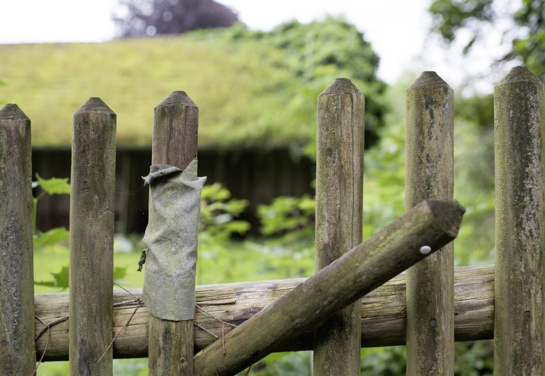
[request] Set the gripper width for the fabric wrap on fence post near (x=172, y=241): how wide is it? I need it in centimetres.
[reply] approx. 8.1 cm
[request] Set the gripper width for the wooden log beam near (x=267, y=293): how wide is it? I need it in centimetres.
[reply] approx. 10.7 cm
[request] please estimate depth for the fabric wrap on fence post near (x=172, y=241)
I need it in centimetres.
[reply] approx. 103.2 cm
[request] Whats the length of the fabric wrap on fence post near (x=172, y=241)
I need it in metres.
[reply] approx. 0.229 m
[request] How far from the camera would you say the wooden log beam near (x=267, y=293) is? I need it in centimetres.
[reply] approx. 106.2 cm
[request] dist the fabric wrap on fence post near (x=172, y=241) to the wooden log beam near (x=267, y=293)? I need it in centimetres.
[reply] approx. 16.7 cm
